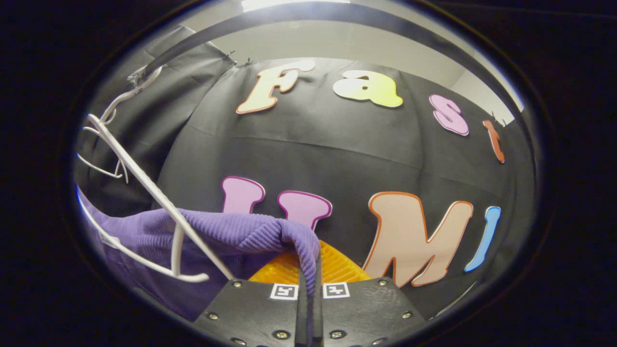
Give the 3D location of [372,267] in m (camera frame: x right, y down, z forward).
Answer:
(0.135, 0.218, 0.254)

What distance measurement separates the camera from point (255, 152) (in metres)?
0.398

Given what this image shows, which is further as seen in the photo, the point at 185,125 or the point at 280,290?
the point at 185,125

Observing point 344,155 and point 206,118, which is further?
point 206,118

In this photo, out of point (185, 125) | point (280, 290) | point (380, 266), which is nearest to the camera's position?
point (280, 290)

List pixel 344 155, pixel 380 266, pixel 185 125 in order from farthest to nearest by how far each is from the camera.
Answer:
1. pixel 185 125
2. pixel 344 155
3. pixel 380 266

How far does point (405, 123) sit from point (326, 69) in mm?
423

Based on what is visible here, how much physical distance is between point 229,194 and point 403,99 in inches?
25.65

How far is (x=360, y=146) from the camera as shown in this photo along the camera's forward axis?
0.353m

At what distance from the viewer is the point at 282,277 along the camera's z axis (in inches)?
3.21

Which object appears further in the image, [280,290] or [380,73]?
[380,73]

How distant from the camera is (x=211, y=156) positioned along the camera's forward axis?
42.1cm

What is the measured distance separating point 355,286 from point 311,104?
485mm

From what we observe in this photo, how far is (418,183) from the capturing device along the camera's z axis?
298mm

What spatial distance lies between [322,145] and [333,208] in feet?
0.573

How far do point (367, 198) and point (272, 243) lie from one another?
0.835 ft

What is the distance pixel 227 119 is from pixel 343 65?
553mm

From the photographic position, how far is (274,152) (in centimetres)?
38.7

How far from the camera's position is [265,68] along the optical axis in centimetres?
56.7

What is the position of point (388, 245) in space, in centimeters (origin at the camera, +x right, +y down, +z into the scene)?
(16.2, 15.9, 25.8)

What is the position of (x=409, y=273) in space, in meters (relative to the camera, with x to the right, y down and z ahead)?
(0.231, 0.252, 0.227)

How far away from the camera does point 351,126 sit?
1.240 feet

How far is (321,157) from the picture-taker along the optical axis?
359mm
